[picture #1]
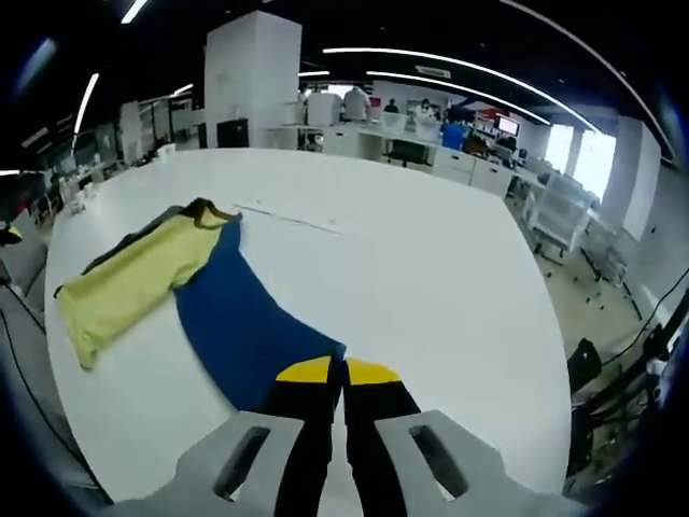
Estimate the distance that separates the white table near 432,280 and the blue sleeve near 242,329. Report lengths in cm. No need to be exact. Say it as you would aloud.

Twenty-seven centimetres

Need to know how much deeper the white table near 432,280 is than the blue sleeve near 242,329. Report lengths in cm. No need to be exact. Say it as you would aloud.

Ten centimetres

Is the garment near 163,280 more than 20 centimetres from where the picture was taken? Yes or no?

Yes

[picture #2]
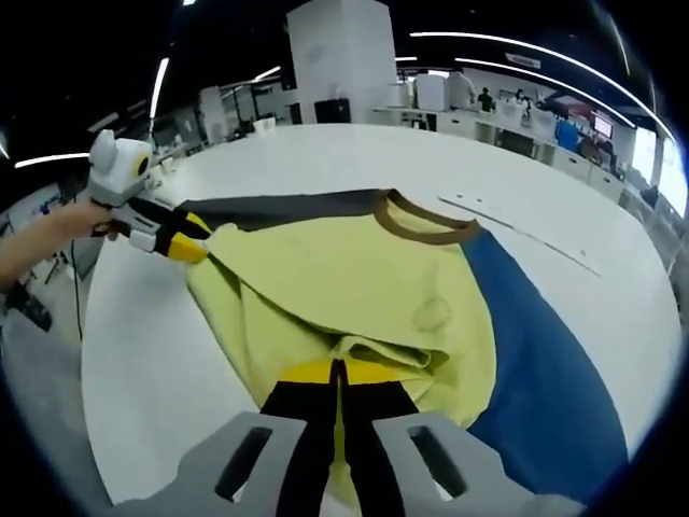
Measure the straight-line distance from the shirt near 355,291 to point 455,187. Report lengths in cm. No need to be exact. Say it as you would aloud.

Twenty-eight centimetres

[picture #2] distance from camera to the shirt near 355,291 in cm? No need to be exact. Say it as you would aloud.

Nineteen centimetres

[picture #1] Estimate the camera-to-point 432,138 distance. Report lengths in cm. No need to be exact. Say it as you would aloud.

One hundred eighty-nine centimetres

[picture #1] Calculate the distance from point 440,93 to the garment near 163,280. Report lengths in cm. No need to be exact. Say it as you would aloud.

Seven hundred thirty-five centimetres

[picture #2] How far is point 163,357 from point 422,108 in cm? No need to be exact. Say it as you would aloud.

Two hundred forty-eight centimetres

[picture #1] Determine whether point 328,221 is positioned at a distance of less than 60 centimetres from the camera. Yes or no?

Yes

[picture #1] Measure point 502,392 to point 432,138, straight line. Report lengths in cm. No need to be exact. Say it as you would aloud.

Two hundred twenty-nine centimetres

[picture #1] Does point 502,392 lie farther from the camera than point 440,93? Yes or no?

No

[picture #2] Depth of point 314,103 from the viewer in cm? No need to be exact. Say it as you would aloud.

Two hundred twenty-three centimetres

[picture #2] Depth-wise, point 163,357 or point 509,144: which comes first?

Point 163,357

